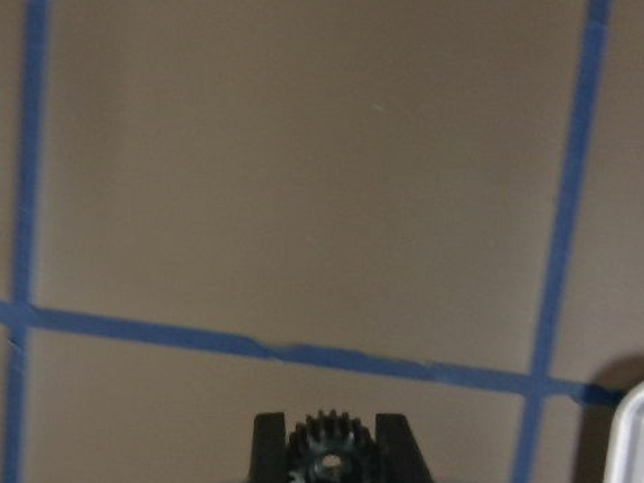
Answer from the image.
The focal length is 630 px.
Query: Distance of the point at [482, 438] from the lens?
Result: 31.2 cm.
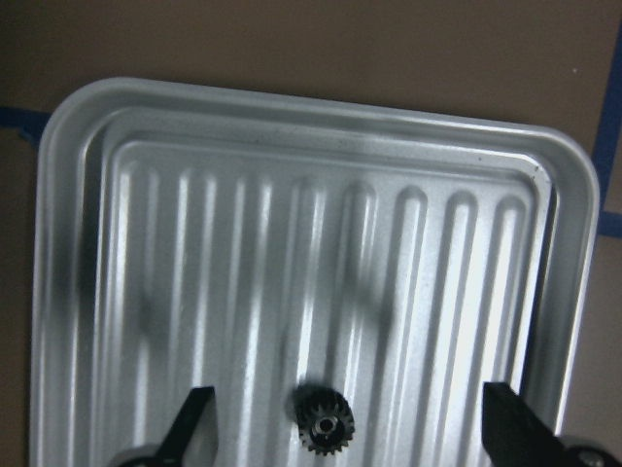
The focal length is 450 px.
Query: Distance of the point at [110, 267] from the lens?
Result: 16.6 cm.
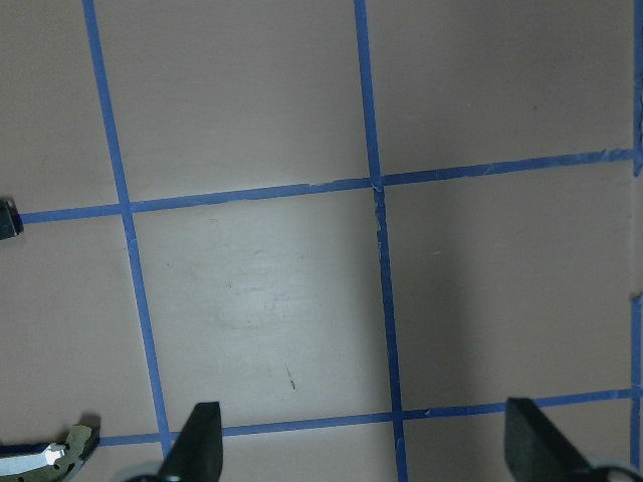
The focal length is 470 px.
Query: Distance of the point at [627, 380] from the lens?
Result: 47.0 cm.
